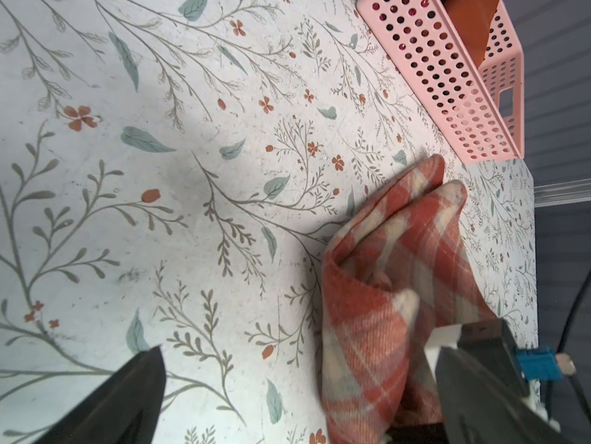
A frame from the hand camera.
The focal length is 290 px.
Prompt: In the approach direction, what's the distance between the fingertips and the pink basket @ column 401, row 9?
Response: The pink basket @ column 401, row 9 is 12.9 in ahead.

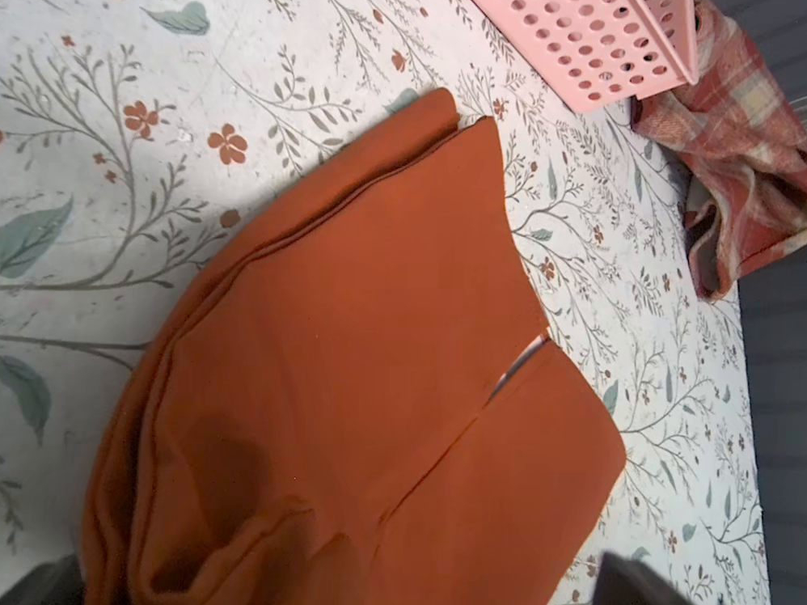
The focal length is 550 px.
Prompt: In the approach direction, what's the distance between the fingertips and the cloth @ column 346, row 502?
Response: The cloth @ column 346, row 502 is 3.9 in ahead.

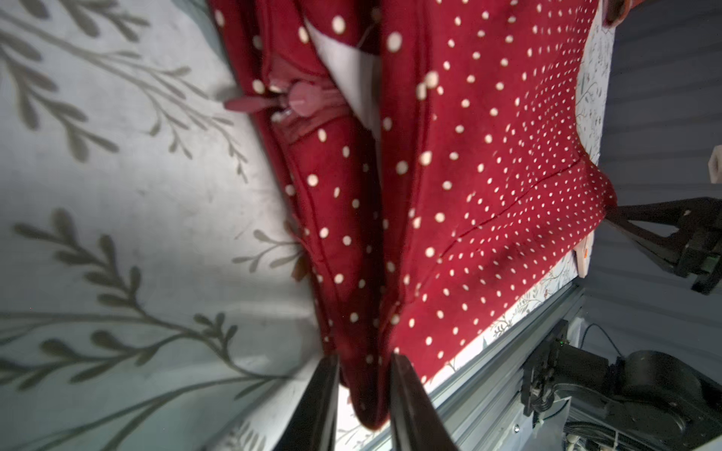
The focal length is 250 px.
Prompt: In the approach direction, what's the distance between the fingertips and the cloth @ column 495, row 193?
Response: The cloth @ column 495, row 193 is 3.7 in ahead.

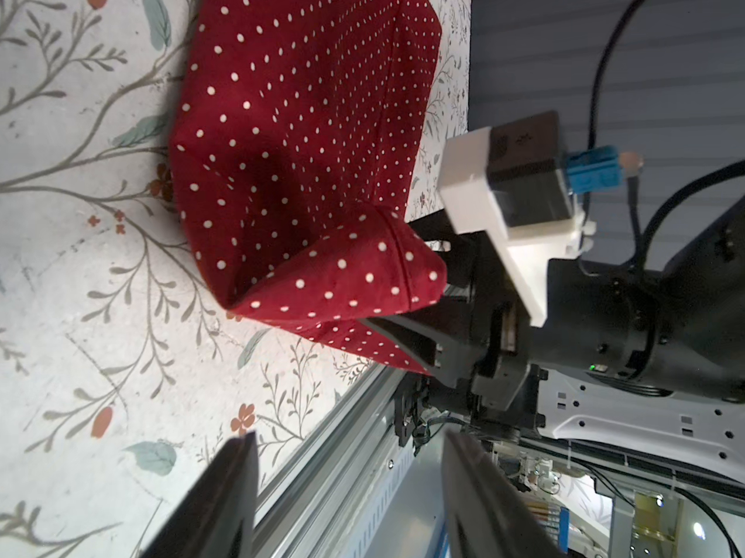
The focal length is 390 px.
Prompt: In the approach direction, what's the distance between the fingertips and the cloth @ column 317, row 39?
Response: The cloth @ column 317, row 39 is 8.2 in ahead.

